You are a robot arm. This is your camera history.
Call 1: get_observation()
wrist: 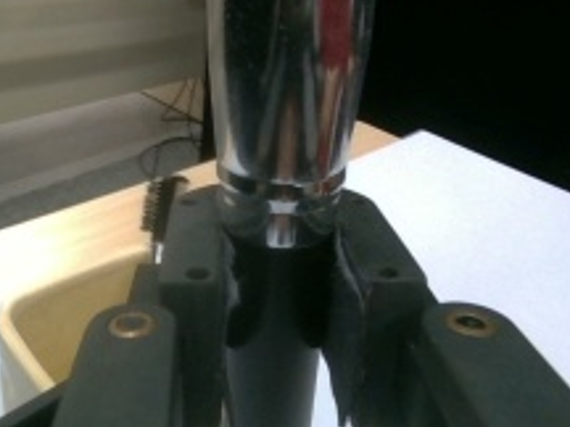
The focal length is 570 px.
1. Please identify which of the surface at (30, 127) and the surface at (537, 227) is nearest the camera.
The surface at (537, 227)
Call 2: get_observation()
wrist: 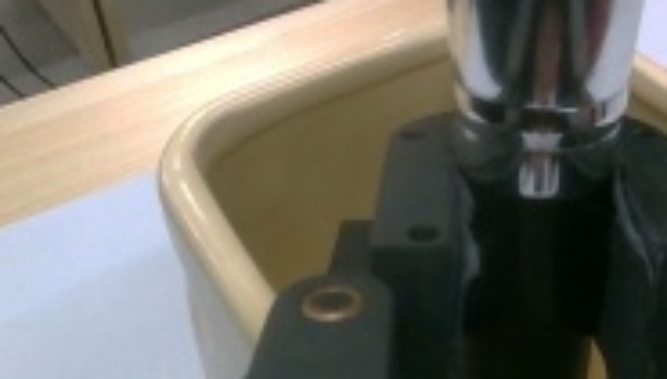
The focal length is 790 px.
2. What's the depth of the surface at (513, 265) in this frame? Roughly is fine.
85 millimeters
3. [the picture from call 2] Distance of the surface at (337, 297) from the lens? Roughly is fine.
73 millimeters
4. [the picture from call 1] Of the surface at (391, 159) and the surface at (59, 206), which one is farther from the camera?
The surface at (59, 206)
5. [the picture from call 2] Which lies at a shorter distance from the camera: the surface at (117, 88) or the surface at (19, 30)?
The surface at (117, 88)
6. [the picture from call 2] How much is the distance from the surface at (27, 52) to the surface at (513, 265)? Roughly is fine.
1487 millimeters
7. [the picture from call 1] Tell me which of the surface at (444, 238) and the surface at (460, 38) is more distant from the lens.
The surface at (460, 38)
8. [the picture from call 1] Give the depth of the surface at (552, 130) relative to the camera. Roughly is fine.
1063 millimeters
